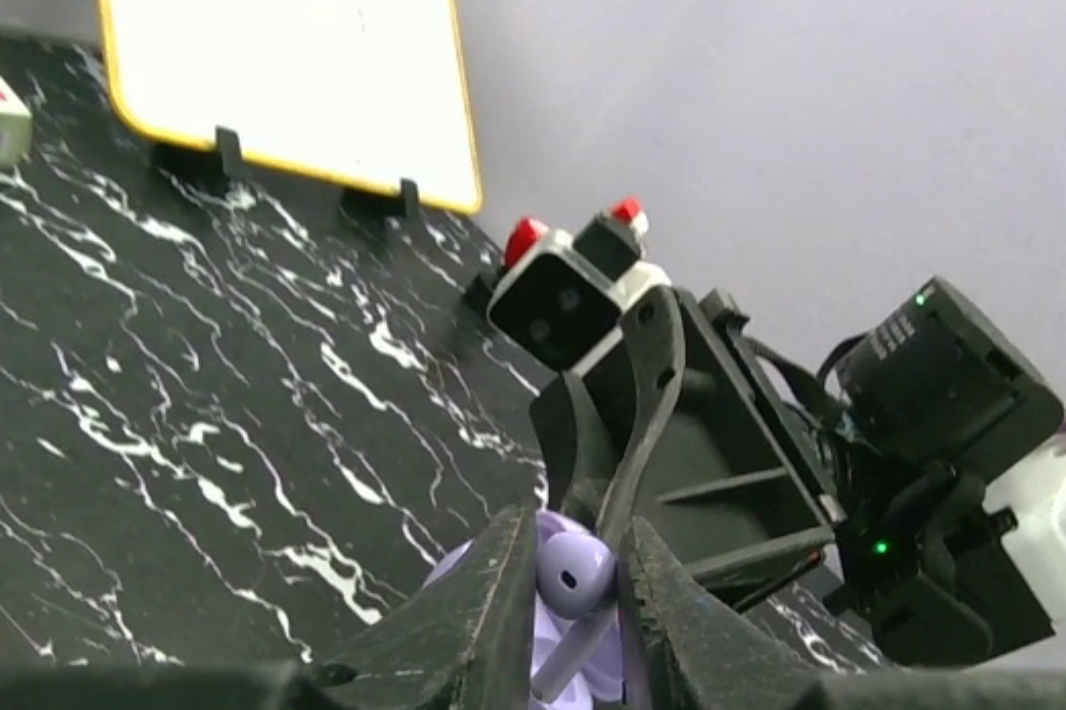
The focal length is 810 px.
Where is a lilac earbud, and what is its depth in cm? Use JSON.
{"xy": [573, 563], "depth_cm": 14.1}
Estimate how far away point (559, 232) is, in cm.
30.6
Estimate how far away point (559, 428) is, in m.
0.276
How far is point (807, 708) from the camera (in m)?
0.035
